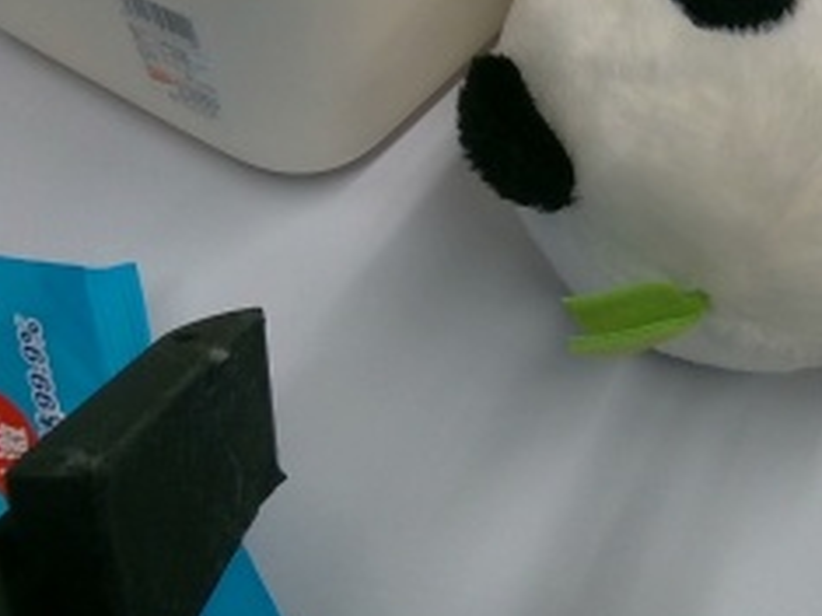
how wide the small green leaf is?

1.4 centimetres

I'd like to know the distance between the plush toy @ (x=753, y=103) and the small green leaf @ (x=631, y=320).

5.0 centimetres

